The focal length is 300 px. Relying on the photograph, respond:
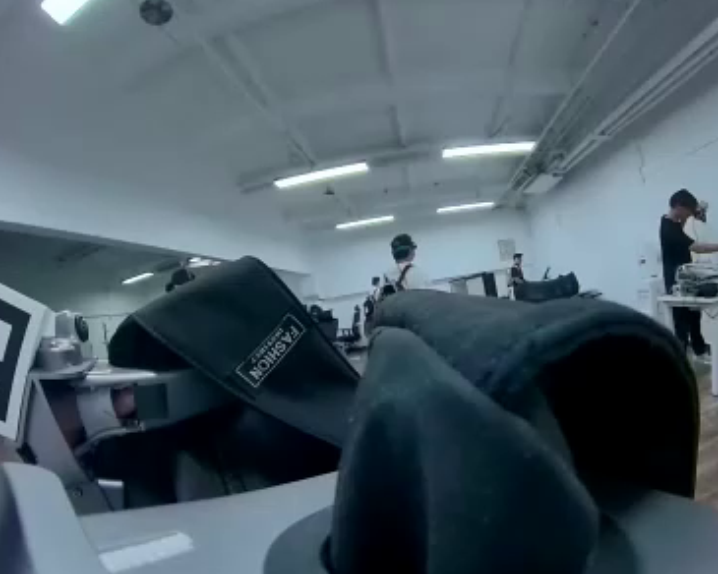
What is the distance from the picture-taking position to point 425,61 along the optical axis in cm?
296.7

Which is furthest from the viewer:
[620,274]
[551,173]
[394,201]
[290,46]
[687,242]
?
[394,201]

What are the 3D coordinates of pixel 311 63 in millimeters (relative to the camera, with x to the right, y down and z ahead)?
(-674, -2461, 3031)

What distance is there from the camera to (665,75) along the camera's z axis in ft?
4.504

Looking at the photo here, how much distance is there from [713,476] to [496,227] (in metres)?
5.676

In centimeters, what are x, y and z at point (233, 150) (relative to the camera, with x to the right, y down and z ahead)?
(-194.7, -198.1, 435.9)

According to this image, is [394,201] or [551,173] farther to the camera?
[394,201]

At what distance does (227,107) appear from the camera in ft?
11.350

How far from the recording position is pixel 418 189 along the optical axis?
6020 mm

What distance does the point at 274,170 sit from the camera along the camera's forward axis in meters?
5.013

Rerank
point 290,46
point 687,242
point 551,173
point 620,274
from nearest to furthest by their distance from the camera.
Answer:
point 687,242 < point 290,46 < point 620,274 < point 551,173

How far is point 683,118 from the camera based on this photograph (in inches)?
65.05

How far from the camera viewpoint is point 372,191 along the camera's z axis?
6.156m

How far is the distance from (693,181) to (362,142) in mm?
4542

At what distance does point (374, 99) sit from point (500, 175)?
11.133 feet

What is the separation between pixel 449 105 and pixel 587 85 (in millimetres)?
1922

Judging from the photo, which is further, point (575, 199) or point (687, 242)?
point (575, 199)

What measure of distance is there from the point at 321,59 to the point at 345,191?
123.56 inches

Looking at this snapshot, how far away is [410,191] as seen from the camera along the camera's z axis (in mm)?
6075

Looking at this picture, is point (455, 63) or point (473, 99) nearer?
point (455, 63)

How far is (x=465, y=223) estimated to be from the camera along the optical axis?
19.115ft

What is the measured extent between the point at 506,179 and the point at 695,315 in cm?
475.5

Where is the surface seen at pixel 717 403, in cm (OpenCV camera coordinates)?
(233.6, 83.6, 97.0)
